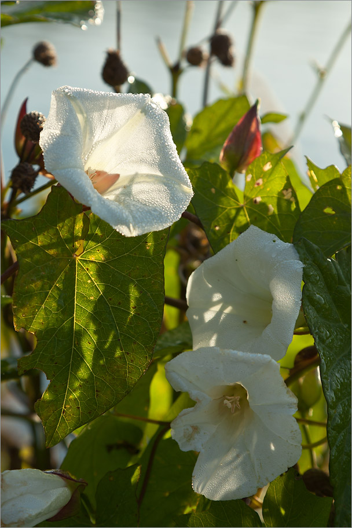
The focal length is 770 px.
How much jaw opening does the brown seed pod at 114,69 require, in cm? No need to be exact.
1
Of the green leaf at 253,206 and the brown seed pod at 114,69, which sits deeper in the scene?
brown seed pod
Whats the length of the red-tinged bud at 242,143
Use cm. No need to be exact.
3
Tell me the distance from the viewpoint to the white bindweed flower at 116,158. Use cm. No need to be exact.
24
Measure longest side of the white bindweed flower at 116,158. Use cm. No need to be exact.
5
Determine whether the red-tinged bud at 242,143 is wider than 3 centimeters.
No.
